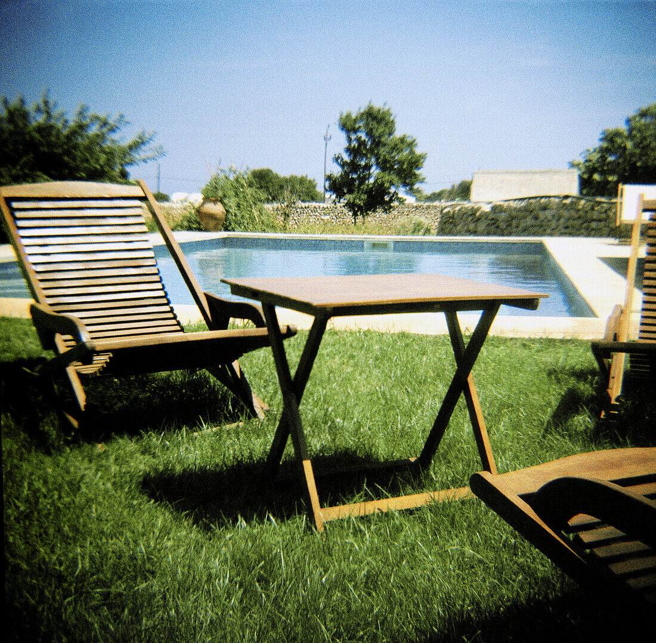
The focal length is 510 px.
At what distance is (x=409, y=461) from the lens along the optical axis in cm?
206

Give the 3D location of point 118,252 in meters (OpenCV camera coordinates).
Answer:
(-1.23, -0.41, 3.00)

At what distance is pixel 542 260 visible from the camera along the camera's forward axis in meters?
12.3

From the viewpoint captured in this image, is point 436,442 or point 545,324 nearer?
point 436,442

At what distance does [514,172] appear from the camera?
27859 millimetres

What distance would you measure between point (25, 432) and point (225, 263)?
956cm

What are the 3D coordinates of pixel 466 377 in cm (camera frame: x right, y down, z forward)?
(50, 20, 186)

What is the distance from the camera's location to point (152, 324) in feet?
9.56

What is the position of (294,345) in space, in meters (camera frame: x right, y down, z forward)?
(-0.24, 0.17, 3.67)

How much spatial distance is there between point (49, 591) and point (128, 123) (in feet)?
3.95

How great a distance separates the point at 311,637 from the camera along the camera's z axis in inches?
47.7

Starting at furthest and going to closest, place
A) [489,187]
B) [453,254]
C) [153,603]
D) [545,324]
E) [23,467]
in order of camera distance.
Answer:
[489,187] → [453,254] → [545,324] → [23,467] → [153,603]

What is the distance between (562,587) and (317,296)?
3.45 ft

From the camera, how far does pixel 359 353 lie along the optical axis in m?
3.49

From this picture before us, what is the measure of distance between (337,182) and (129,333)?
28.2m

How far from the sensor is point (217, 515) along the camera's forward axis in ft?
5.67

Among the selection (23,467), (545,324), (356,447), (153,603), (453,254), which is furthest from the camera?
(453,254)

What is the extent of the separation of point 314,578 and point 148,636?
1.42 feet

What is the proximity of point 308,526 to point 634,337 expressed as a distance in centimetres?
319

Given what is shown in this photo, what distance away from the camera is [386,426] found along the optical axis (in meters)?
2.44

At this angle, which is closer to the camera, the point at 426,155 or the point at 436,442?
the point at 436,442

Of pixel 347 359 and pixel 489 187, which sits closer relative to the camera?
pixel 347 359

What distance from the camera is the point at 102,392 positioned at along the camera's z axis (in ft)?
8.89
